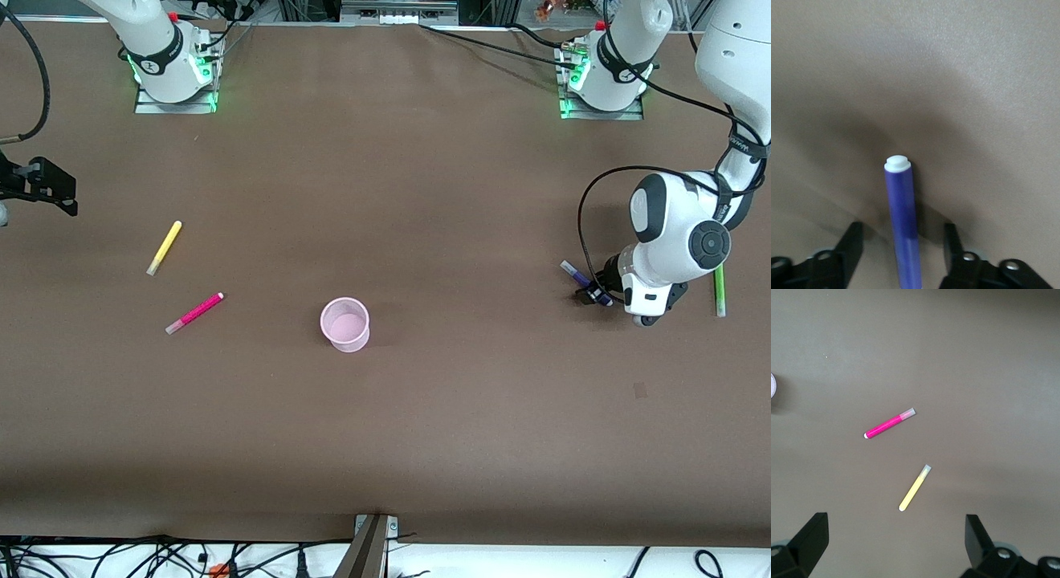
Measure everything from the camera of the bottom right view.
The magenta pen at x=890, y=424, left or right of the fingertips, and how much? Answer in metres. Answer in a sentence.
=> Lining my fingers up with the magenta pen at x=890, y=424 takes a sideways move of 0.042 metres to the left.
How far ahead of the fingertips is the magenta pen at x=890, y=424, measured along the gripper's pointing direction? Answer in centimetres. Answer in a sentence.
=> Along where the gripper points, the separation between its tips and the magenta pen at x=890, y=424 is 39.5 centimetres.
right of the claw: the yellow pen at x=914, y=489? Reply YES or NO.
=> YES
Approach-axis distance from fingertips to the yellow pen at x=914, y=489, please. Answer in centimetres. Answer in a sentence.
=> Measured along the approach axis, the fingertips are short of the yellow pen at x=914, y=489 by 39.9 centimetres.
